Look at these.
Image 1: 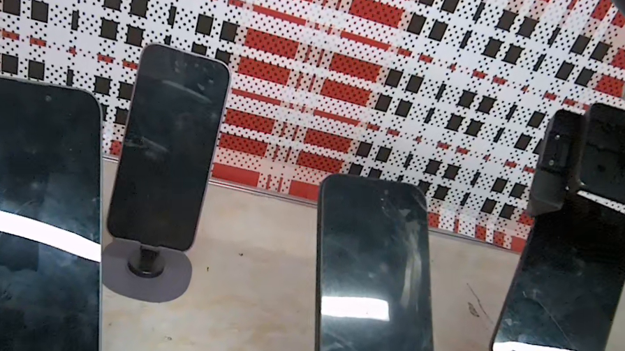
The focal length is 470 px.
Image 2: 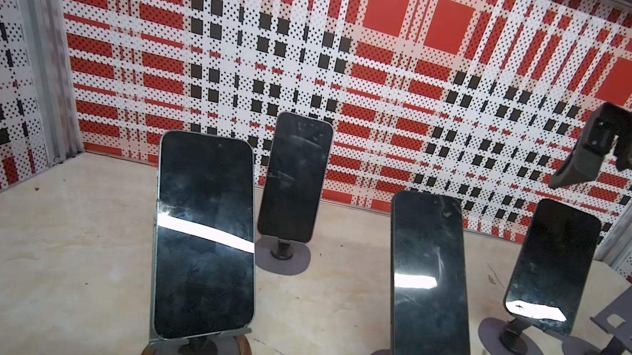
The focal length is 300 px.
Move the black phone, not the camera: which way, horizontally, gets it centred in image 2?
left

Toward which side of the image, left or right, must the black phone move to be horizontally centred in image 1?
right

